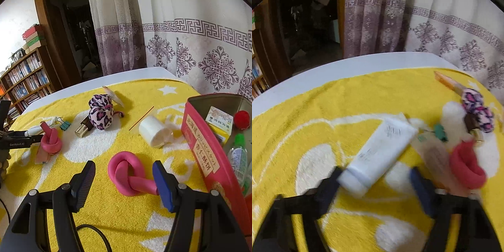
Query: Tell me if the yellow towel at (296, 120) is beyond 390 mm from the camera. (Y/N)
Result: N
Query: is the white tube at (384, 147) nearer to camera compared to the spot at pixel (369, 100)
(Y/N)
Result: Y
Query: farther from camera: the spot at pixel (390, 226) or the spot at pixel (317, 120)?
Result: the spot at pixel (317, 120)
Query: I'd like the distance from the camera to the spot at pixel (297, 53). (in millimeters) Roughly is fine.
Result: 1863 mm
